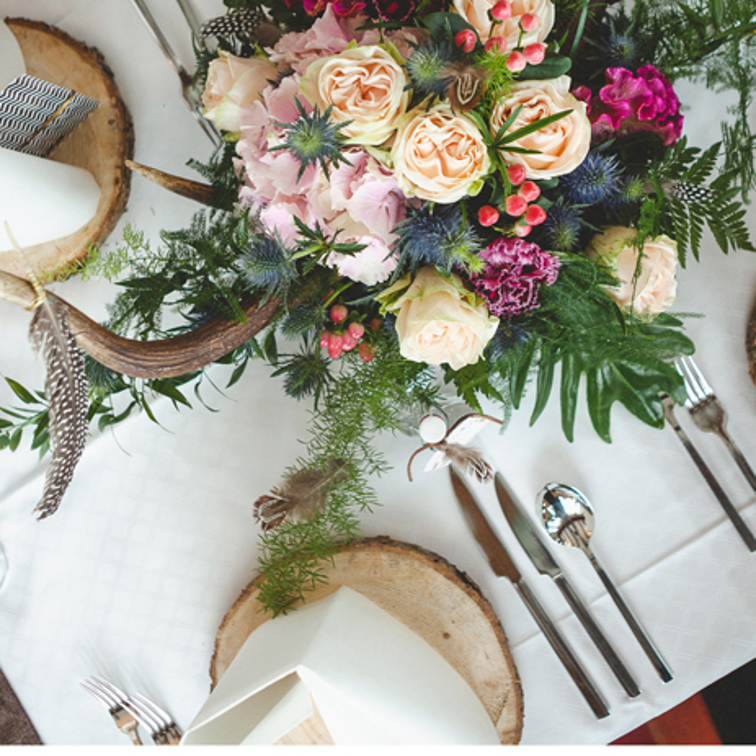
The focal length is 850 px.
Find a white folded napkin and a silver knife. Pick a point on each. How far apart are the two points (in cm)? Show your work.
White folded napkin: at (342, 684), depth ≈ 62.4 cm
Silver knife: at (523, 593), depth ≈ 79.2 cm
Difference in the image plane ≈ 16.8 cm
Depth difference = 79.2 − 62.4 = 16.8 cm
Total distance = √(difference in the image plane² + depth difference²) = √(16.8² + 16.8²) = 23.8 cm
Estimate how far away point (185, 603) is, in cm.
83.5
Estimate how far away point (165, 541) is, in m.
0.842
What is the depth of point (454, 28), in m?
0.547
